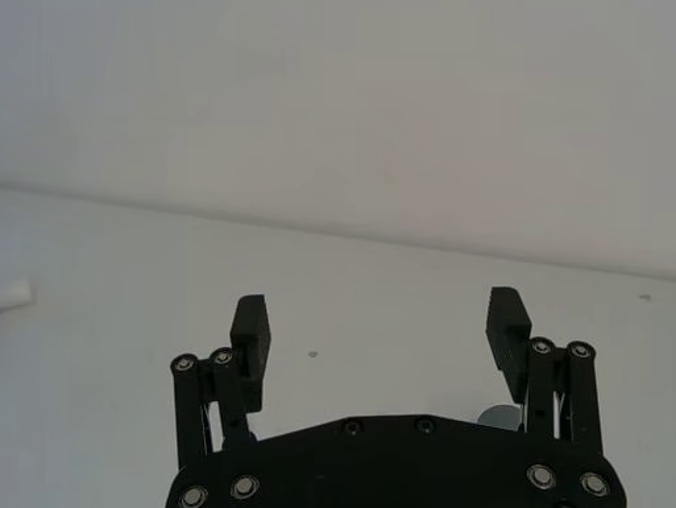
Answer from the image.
The camera sees pixel (17, 238) at a depth of 49 cm.
Relative to the camera, pixel (434, 302) sits at a depth of 38 cm.
Between pixel (469, 120) and pixel (434, 302), the distance is 14 cm.
Pixel (106, 494) has a depth from the camera of 27 cm.
In this image, the depth of pixel (208, 172) is roughly 49 cm.
